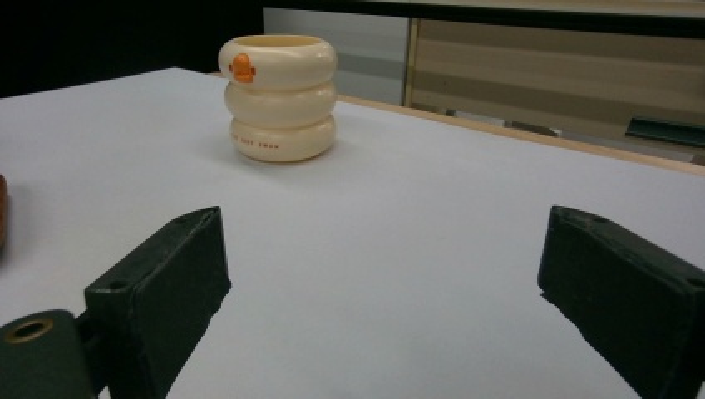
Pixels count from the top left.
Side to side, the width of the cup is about 97 mm.
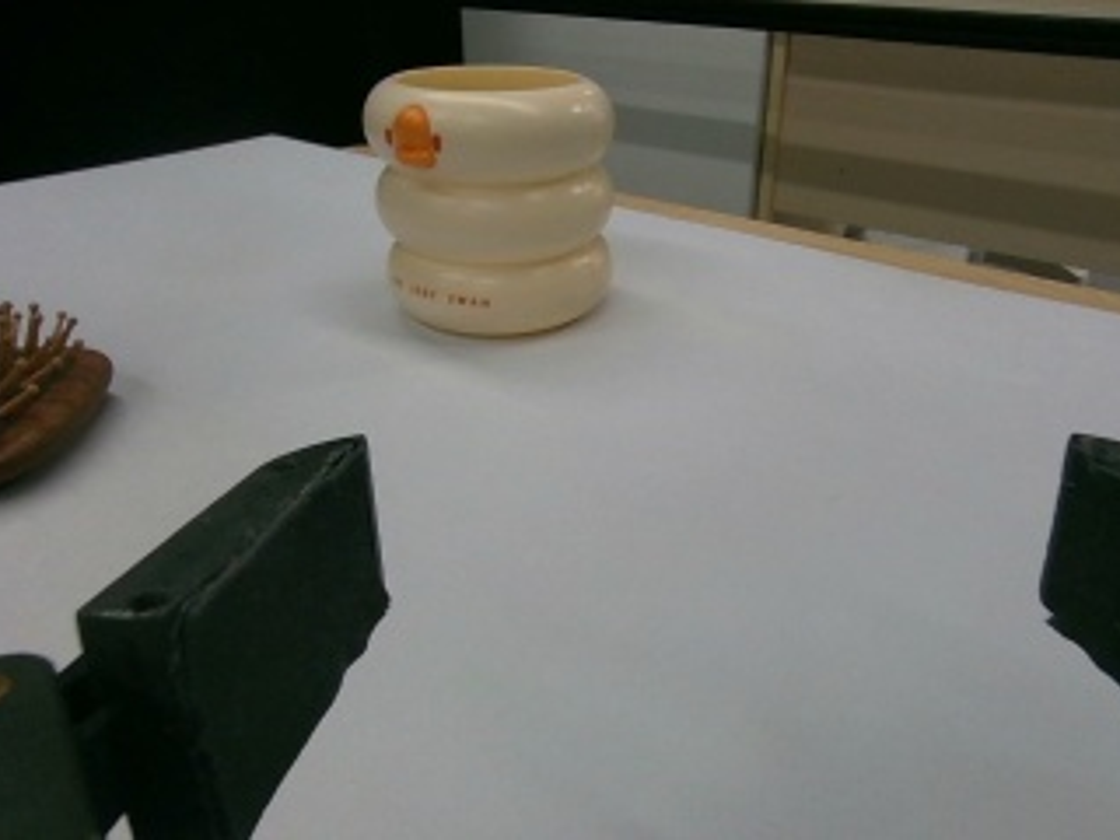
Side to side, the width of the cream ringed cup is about 97 mm.
